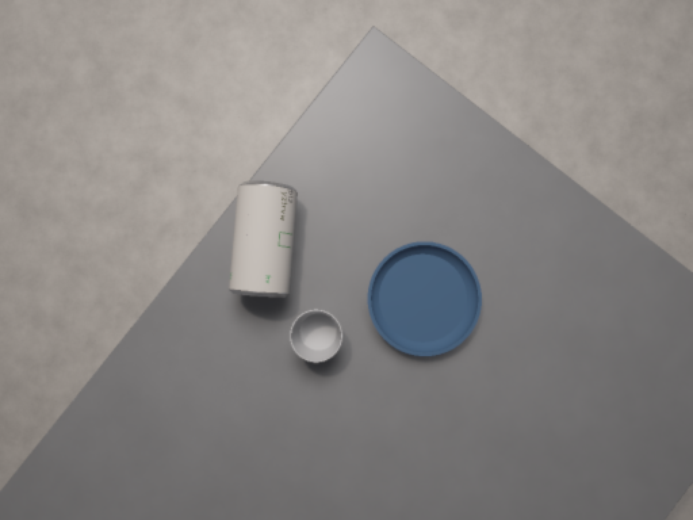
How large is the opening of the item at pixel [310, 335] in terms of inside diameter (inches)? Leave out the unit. 2.1
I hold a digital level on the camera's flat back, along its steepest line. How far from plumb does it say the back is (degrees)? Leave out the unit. 88
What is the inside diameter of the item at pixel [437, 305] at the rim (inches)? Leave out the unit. 4.8
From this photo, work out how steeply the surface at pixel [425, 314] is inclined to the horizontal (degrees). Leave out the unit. 0
